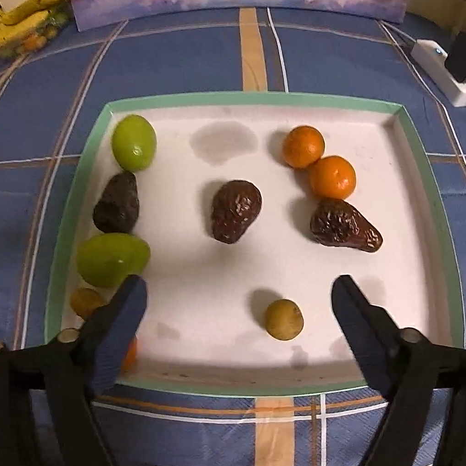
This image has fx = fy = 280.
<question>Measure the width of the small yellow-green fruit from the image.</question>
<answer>~2.5 cm</answer>
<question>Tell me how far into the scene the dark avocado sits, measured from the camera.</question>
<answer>~18.4 cm</answer>
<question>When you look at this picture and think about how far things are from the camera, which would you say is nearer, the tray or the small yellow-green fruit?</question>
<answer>The small yellow-green fruit</answer>
